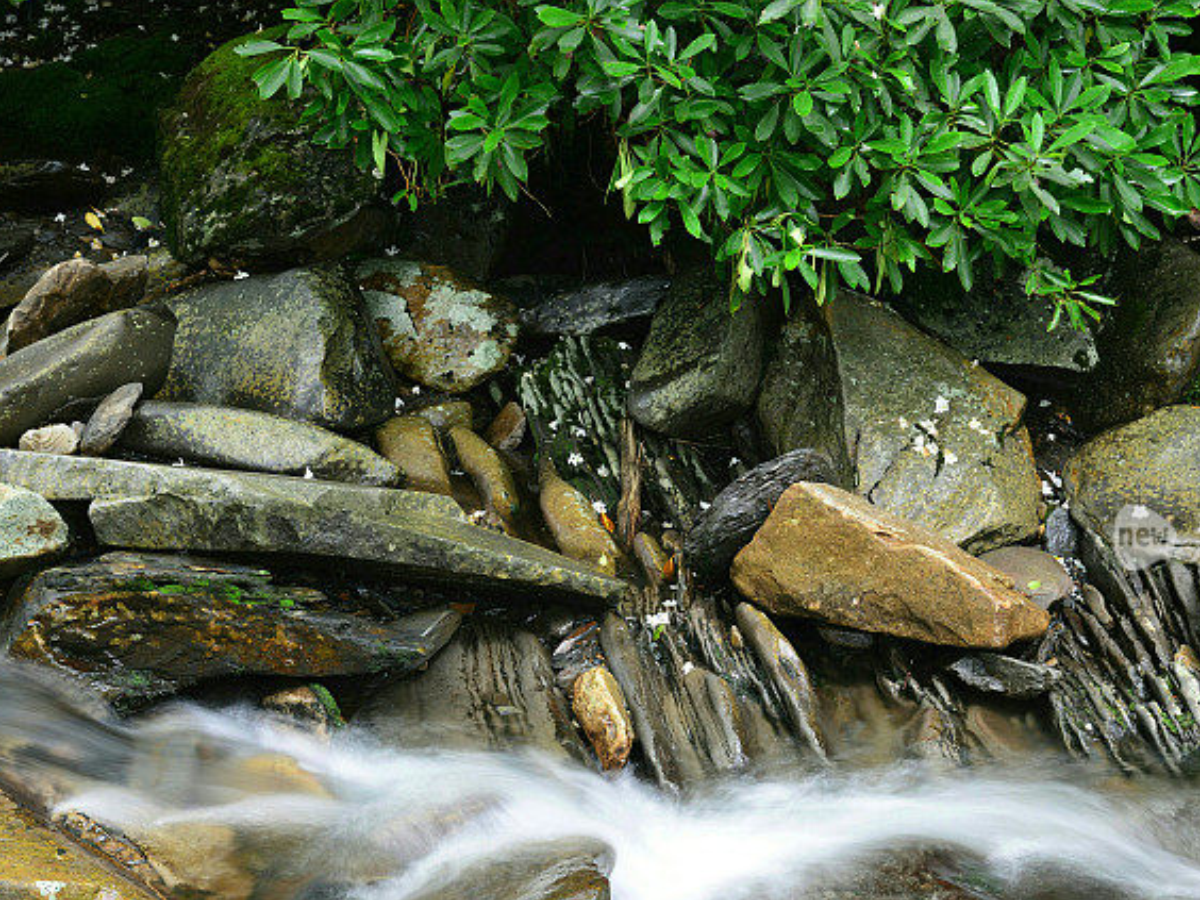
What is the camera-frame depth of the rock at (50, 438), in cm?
539.1
